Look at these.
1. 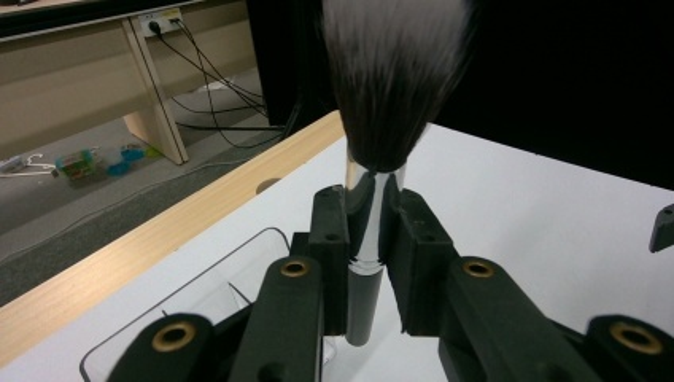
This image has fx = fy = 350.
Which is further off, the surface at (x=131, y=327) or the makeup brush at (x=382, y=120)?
The surface at (x=131, y=327)
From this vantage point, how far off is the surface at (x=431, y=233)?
~80 millimeters
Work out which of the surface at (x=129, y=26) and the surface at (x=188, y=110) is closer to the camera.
The surface at (x=129, y=26)
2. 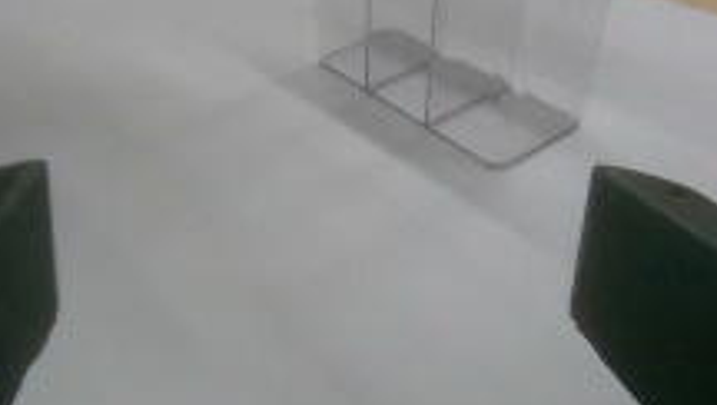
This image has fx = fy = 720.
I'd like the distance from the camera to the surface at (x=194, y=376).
~235 millimeters
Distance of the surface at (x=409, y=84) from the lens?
~337 millimeters
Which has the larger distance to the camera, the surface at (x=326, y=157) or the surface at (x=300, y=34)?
The surface at (x=300, y=34)
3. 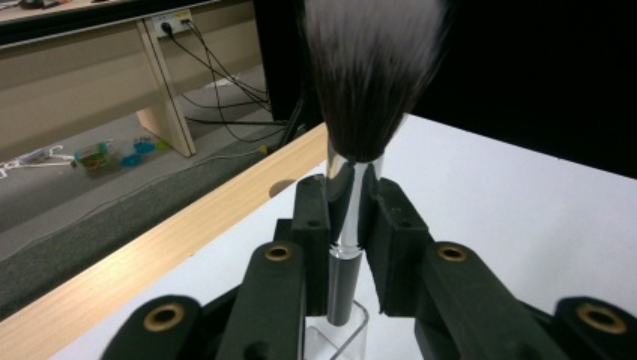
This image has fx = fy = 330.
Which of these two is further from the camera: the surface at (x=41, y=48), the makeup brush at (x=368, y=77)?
The surface at (x=41, y=48)
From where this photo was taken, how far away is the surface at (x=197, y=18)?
~1421 millimeters
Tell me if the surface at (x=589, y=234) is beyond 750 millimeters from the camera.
No
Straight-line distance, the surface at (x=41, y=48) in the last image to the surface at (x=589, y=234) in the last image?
~1529 millimeters
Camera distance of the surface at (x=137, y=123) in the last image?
~2026 millimeters
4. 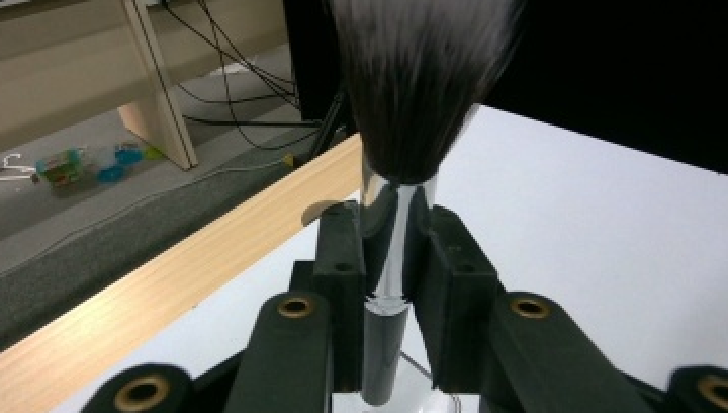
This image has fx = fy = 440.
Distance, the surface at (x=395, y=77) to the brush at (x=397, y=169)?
~18 millimeters
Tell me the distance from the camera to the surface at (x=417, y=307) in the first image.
~81 millimeters
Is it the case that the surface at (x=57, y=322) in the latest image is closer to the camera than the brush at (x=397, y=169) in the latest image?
No
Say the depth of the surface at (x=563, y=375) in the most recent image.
~57 millimeters
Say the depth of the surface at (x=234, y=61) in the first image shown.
~1677 millimeters
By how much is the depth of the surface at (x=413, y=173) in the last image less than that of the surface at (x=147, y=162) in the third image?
1622 millimeters
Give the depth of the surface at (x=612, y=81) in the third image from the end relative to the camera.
~378 millimeters
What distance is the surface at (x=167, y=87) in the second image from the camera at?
~367 millimeters
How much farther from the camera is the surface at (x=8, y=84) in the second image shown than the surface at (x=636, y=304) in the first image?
72 millimeters
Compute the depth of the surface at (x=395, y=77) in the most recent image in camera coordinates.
~67 millimeters
